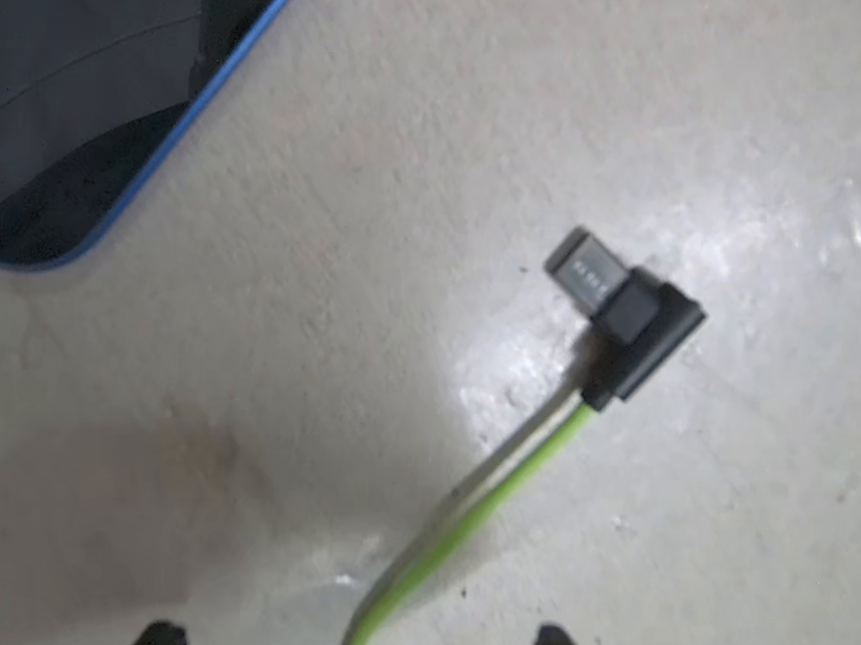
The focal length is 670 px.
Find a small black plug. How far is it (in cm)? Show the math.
Pixel: (645, 315)
Opposite edges: (547, 263), (656, 367)
Apparent span = √((656 − 547)² + (367 − 263)²) = 151 px
Real span ≈ 2.1 cm
Depth = focal length × real span ÷ apparent span = 670 × 2.1 ÷ 151 = 9.3 cm
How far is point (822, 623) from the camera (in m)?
0.120
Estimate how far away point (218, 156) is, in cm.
8.6
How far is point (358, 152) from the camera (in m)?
0.088
